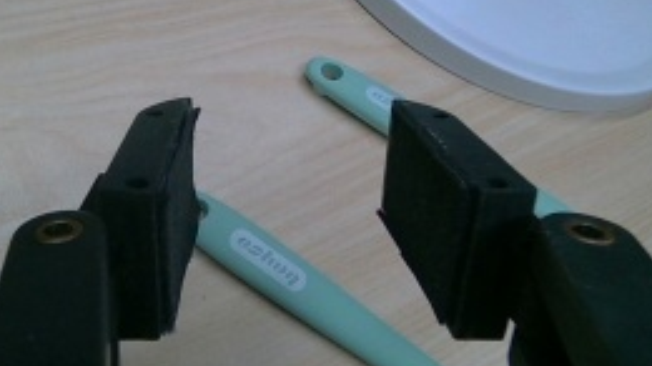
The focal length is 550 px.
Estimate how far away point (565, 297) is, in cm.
6.5
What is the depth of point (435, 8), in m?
0.216
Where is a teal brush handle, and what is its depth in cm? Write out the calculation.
Position in the image: (234, 241)
Endpoints: (342, 347), (367, 312)
Size in pixels = √((367 - 342)² + (347 - 312)²) = 43 px
True size ≈ 1.2 cm
Depth = focal length · true size / size in pixels = 550 · 1.2 / 43 = 15.3 cm
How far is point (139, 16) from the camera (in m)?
0.191
